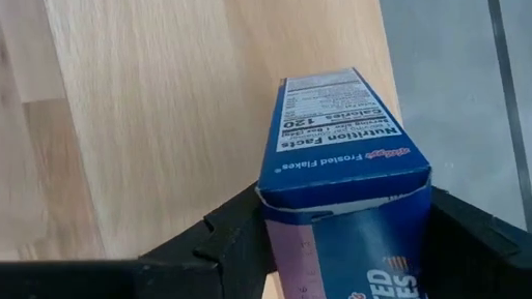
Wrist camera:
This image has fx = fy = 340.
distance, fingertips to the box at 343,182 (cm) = 3.1
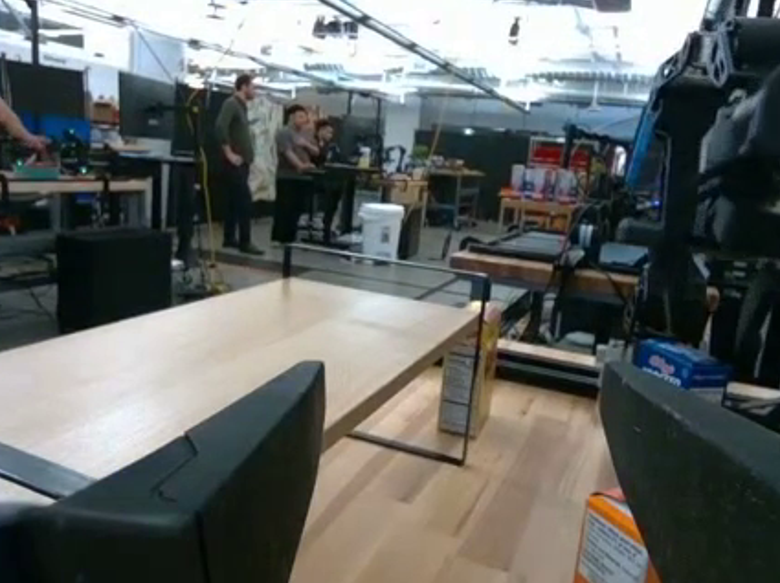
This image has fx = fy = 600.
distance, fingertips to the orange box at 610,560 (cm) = 20.7
